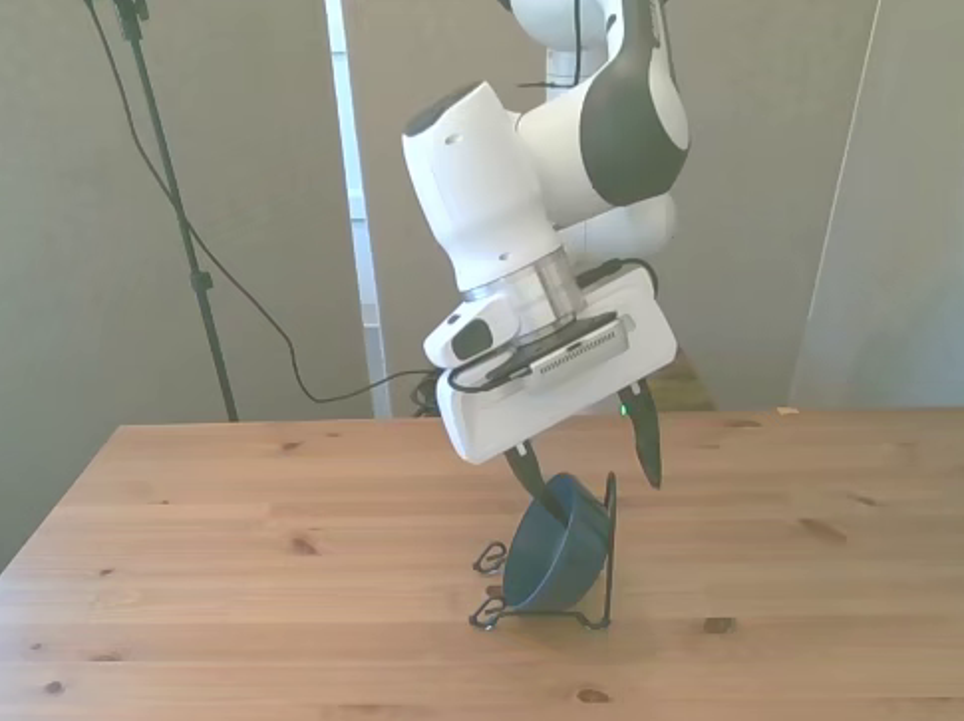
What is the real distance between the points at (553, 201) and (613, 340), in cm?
11.8
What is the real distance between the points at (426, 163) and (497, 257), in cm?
8.2
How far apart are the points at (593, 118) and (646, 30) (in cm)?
9.9
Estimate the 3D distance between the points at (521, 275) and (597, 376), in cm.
10.9
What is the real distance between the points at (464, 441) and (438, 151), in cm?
21.1
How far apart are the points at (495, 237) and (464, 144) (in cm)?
6.6
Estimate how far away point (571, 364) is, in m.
0.617
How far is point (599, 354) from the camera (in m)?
0.621
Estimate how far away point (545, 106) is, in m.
0.598
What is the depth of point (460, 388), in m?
0.595
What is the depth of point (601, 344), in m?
0.619
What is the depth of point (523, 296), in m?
0.571
